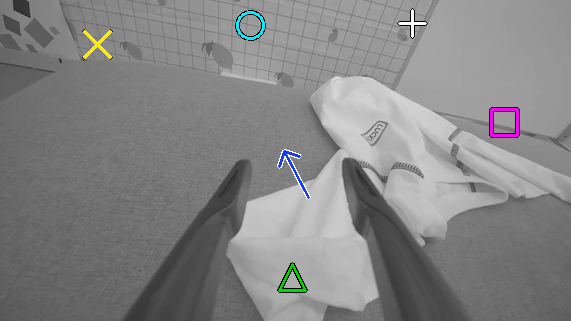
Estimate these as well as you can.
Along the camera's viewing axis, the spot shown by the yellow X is 83.8 cm out.
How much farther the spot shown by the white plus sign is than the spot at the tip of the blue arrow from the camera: 48.2 cm.
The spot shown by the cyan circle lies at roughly 77.7 cm from the camera.
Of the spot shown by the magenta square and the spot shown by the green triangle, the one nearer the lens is the spot shown by the green triangle.
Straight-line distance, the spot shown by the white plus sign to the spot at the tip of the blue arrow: 78.8 cm.
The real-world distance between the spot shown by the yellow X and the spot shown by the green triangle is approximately 111.6 cm.
